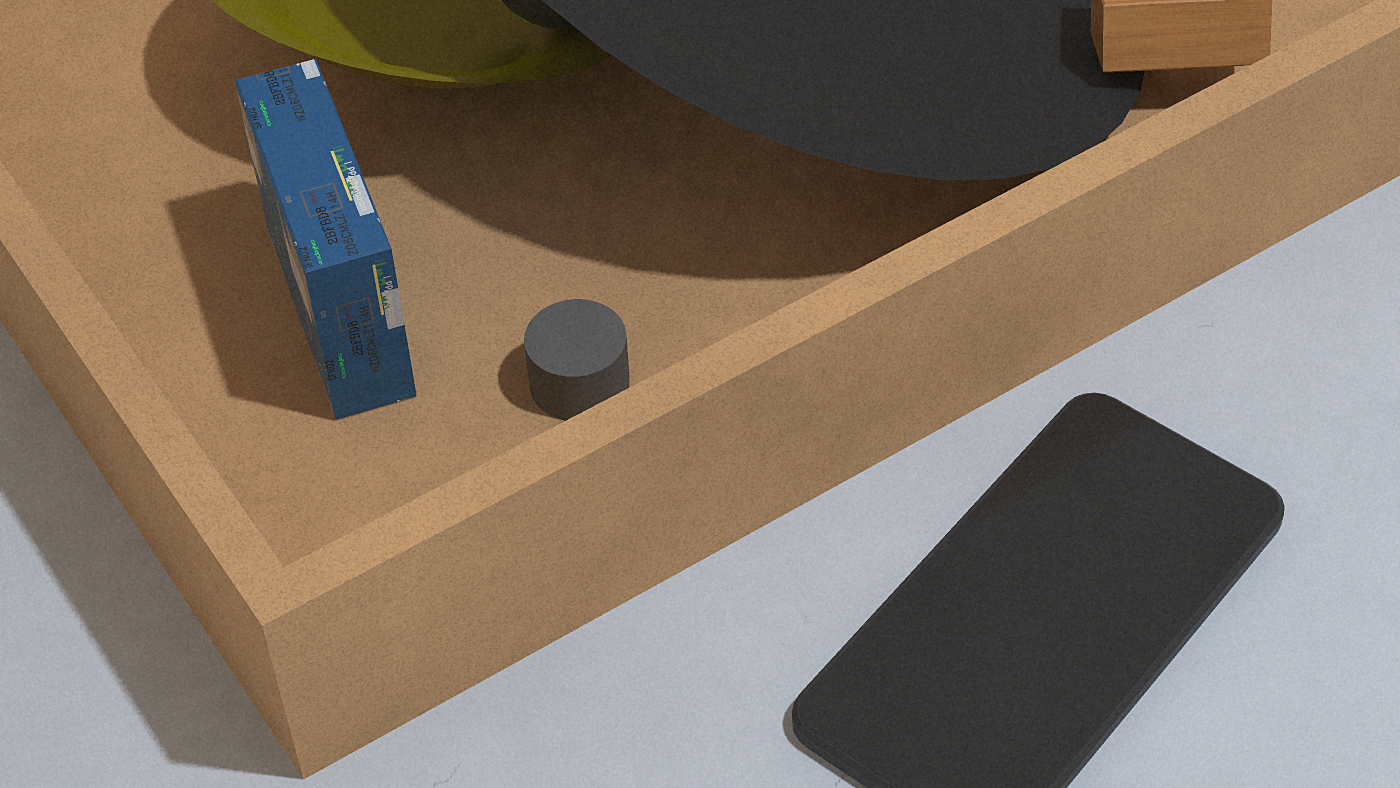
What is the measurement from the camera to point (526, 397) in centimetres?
82.2

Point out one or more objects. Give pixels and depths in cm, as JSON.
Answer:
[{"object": "box", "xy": [327, 238], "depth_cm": 77.3}]

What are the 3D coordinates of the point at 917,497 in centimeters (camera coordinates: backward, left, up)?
(-79.7, -6.5, -3.1)

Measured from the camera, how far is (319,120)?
2.639 ft

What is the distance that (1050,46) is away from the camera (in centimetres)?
89.9

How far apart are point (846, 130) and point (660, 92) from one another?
0.11 meters

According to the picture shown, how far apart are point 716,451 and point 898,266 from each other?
7.4cm

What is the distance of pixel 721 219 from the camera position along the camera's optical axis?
0.87 meters

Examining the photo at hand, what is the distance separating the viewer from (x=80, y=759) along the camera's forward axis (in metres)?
0.75

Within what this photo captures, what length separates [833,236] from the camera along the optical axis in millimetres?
862

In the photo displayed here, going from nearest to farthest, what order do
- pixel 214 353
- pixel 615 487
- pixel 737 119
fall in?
pixel 615 487
pixel 737 119
pixel 214 353

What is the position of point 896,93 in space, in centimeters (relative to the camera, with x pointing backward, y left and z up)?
(-85.7, -6.3, 9.7)

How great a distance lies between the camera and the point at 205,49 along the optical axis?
0.93 metres

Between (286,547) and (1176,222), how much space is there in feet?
0.94

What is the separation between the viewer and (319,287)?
77.2cm

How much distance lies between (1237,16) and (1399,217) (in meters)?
0.08

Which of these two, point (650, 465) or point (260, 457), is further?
point (260, 457)

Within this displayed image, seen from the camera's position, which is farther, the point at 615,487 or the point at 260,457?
the point at 260,457
